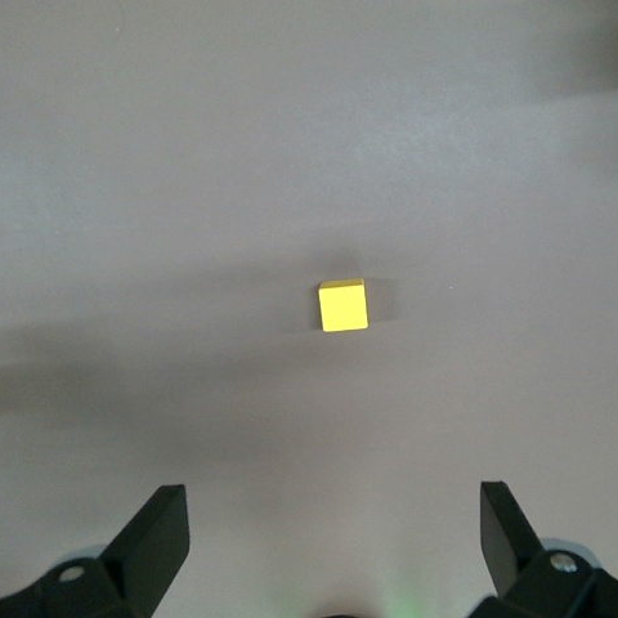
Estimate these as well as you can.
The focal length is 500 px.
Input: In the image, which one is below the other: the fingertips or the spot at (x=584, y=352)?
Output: the fingertips
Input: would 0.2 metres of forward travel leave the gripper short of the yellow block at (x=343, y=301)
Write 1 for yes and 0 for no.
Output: 1
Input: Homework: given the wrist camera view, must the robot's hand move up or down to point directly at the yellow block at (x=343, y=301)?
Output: up
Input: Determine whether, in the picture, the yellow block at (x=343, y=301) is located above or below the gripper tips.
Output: above
